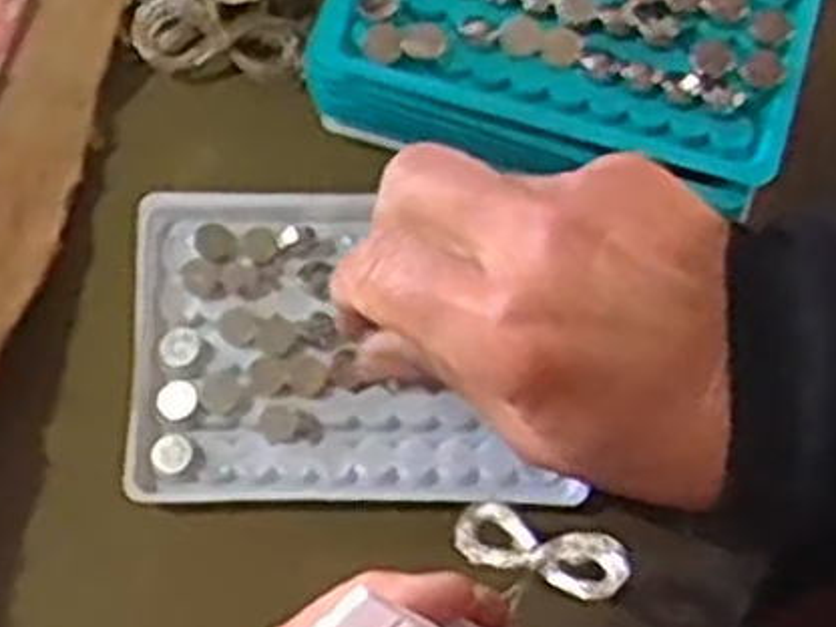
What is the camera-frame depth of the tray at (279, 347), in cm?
43.1
